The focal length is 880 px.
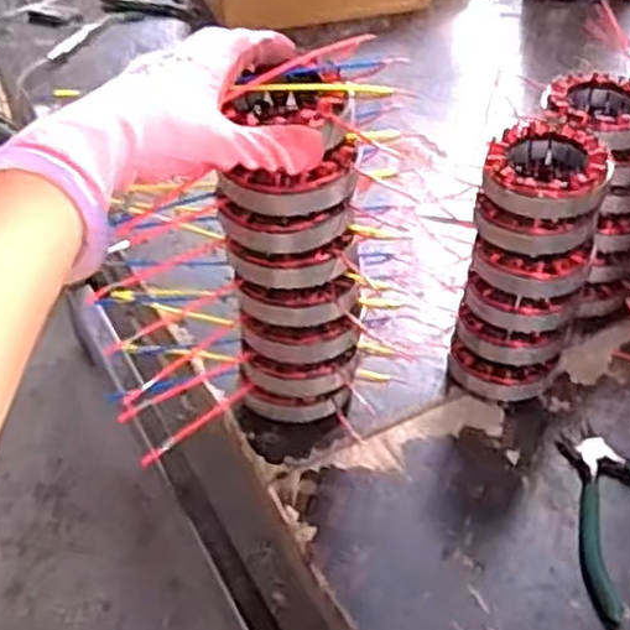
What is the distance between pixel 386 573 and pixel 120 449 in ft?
2.979

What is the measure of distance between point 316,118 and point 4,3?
79.39 inches

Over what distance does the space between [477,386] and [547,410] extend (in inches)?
2.23

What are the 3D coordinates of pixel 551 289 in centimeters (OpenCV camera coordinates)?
(16.6, -1.8, 60.8)

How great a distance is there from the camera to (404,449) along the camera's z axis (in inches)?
25.44

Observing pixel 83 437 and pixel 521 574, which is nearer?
pixel 521 574

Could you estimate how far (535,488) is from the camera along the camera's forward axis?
0.612 m

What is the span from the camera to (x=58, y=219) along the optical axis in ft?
1.298

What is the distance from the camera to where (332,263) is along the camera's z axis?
569 millimetres

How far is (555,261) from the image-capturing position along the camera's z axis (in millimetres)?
604

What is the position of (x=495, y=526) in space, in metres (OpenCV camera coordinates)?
(0.122, 0.142, 0.592)

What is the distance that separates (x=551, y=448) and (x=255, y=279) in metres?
0.249

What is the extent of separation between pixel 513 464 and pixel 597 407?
0.302 feet

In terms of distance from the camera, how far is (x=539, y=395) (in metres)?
0.673

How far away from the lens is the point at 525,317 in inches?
24.70

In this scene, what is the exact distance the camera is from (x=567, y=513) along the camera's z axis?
59.5 centimetres

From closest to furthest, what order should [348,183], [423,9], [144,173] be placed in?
[144,173]
[348,183]
[423,9]

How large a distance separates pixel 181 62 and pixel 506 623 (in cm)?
37.8

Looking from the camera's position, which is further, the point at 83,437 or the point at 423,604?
the point at 83,437

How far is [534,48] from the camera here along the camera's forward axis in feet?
4.324

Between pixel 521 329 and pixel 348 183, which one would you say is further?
pixel 521 329

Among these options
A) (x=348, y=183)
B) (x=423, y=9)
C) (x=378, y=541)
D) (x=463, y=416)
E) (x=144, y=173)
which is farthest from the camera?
(x=423, y=9)

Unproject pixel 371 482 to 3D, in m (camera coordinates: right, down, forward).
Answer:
(0.041, 0.117, 0.628)
